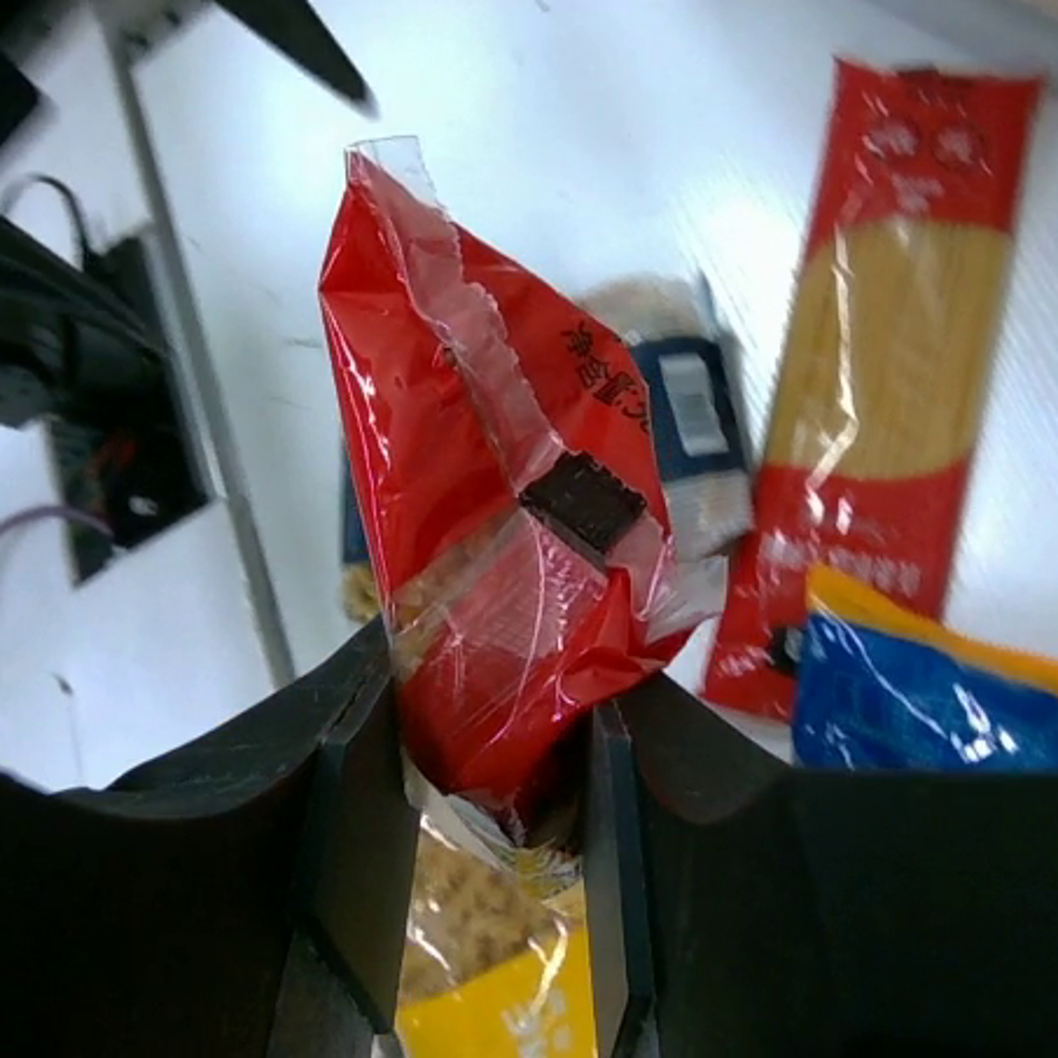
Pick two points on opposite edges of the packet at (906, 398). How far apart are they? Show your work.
Real size ≈ 8.1 cm
Edges: (781, 371), (980, 414)
Size in pixels = √((980 − 781)² + (414 − 371)²) = 204 px
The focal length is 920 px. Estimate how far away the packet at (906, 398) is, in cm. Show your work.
Distance = focal length × real size / size in pixels = 920 × 8.1 / 204 = 36.5 cm
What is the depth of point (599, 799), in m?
0.099
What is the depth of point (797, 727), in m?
0.356
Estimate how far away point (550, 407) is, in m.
0.111
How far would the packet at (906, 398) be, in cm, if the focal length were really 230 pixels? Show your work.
Distance = focal length × real size / size in pixels = 230 × 8.1 / 204 = 9.1 cm
